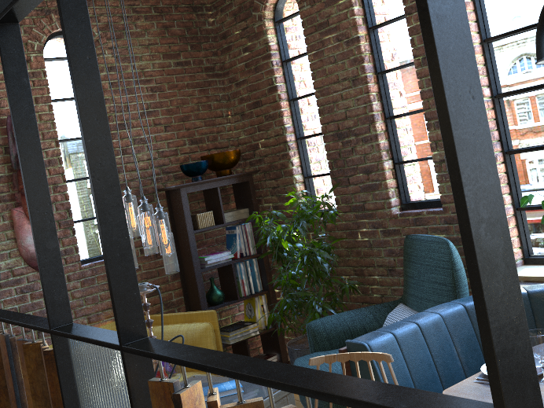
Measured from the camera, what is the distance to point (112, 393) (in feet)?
4.31

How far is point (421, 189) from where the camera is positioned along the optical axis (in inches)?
184

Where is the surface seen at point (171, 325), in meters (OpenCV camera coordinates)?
(-0.72, 0.87, 4.96)

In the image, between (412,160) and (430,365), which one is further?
(412,160)

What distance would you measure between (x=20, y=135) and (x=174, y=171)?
13.6 feet

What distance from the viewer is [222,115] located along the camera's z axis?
19.3ft

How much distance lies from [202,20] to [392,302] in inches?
112

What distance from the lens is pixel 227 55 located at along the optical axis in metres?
5.79

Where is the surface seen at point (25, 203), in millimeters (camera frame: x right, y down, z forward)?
(-1709, -3, 4695)

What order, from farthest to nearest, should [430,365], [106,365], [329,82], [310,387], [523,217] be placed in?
[329,82] → [523,217] → [430,365] → [106,365] → [310,387]

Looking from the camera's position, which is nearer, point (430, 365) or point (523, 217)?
point (430, 365)

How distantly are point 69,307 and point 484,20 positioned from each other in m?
3.52

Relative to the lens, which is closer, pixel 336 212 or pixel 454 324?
pixel 454 324

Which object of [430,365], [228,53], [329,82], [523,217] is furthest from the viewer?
[228,53]

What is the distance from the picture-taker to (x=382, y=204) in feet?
15.6

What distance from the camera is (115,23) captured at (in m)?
5.31

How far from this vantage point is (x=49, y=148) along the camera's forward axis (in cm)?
491

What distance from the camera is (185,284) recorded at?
541 centimetres

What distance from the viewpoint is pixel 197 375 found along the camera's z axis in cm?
427

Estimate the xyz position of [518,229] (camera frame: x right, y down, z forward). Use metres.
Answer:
(1.46, 0.15, 4.29)

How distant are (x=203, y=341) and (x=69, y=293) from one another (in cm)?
104

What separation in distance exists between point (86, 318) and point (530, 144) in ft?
10.5

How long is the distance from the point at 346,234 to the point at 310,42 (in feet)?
4.64
